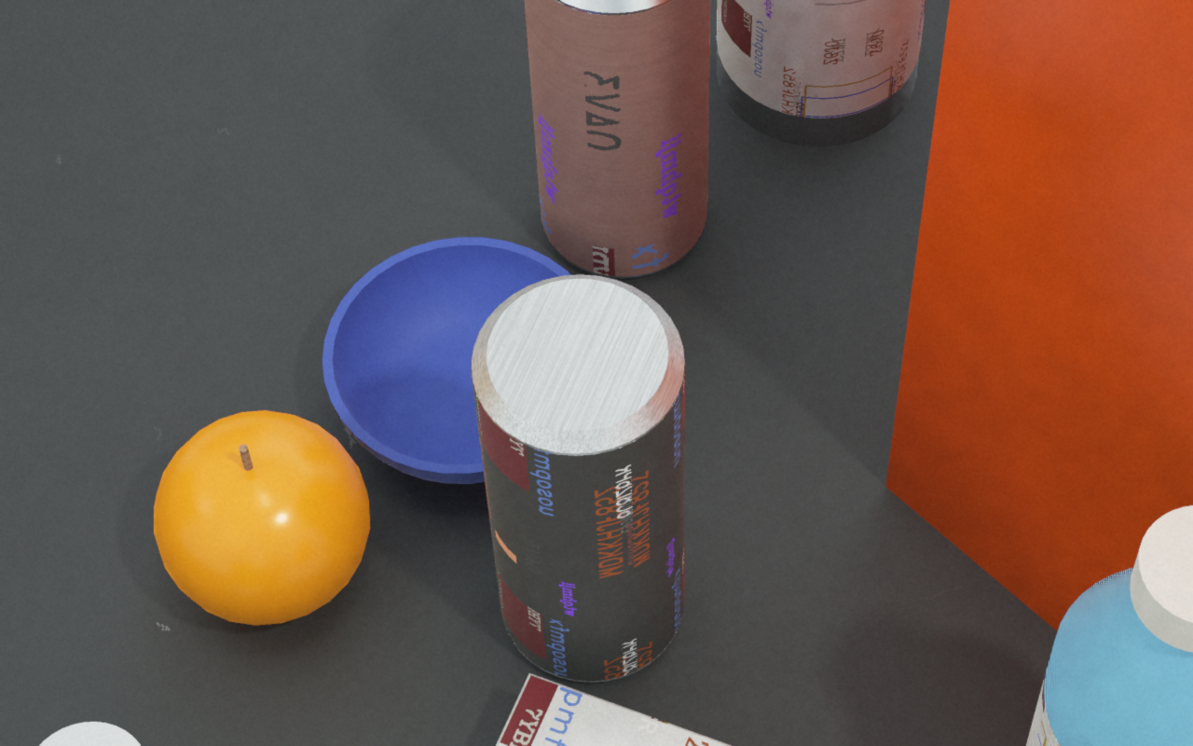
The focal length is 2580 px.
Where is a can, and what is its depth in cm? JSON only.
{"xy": [584, 473], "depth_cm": 63.5}
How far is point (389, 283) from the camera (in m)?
0.789
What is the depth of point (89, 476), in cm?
77.9
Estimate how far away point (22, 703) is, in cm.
73.9
